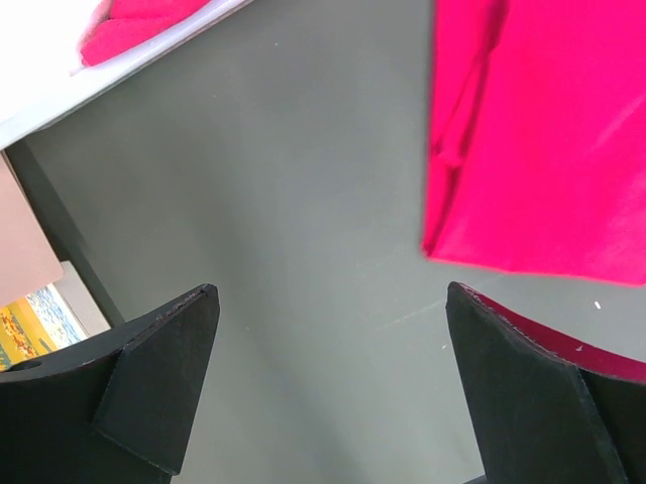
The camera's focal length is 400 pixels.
Query: How far from the folded t-shirt at [544, 130] is the surface at [382, 120]?
Result: It's about 0.129 m.
Query: I want to know how far the surface at [418, 182] is from the surface at [569, 393].
Result: Around 0.276 m.
Query: Depth reading at the folded t-shirt at [544, 130]?
Result: Depth: 0.310 m.
Query: Give me the range from the camera to the surface at [382, 120].
Result: 0.324 m or so.
Query: Say the depth of the surface at [418, 182].
Result: It's roughly 0.333 m from the lens.
Query: How far is the surface at [93, 104] from me, looking through this camera?
Result: Depth: 0.324 m.
